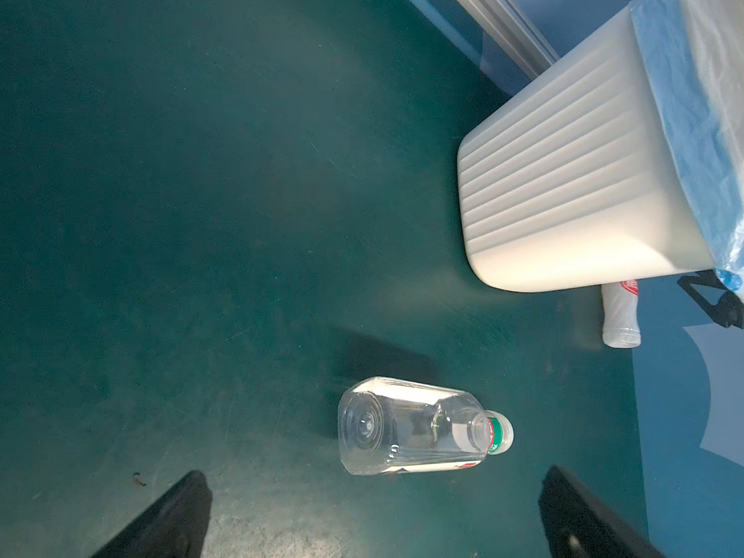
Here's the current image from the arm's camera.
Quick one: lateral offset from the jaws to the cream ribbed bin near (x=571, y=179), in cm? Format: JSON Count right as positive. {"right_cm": 18.0}
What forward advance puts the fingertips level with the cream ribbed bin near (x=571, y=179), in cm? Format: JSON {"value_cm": 24.6}
